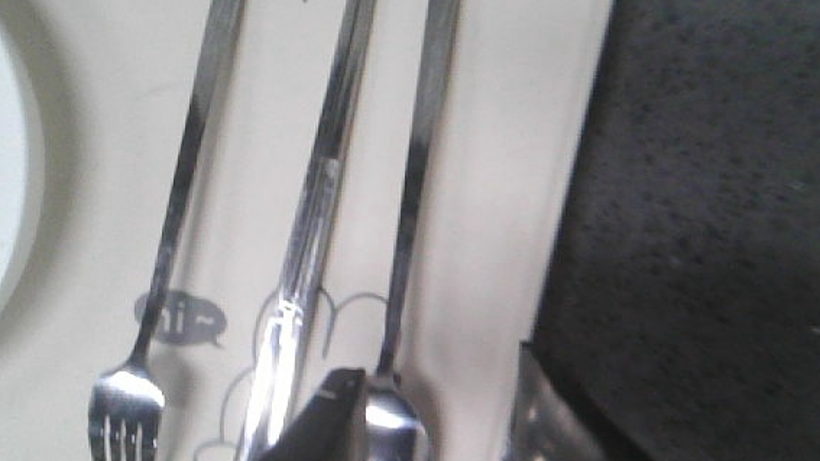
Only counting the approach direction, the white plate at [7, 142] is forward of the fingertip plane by 132 millimetres.
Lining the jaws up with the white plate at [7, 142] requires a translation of 143 millimetres left and 13 millimetres up.
